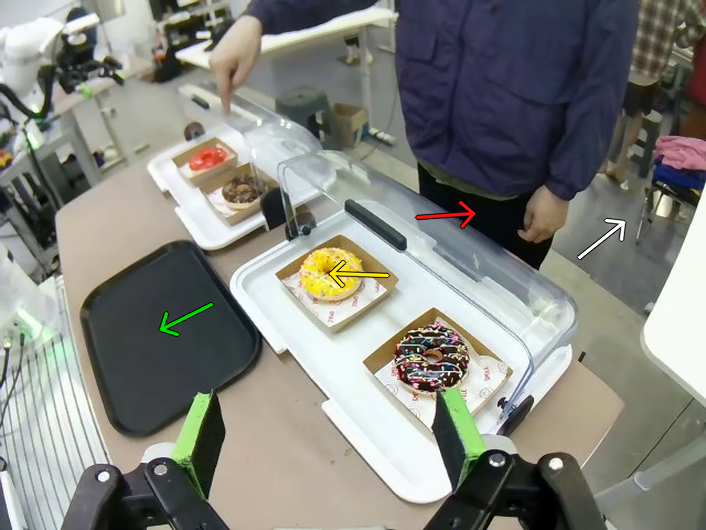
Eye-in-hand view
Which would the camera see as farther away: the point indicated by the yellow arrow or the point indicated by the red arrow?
The point indicated by the red arrow.
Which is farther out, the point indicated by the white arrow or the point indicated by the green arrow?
The point indicated by the white arrow.
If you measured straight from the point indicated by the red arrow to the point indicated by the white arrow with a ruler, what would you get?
138.9 cm.
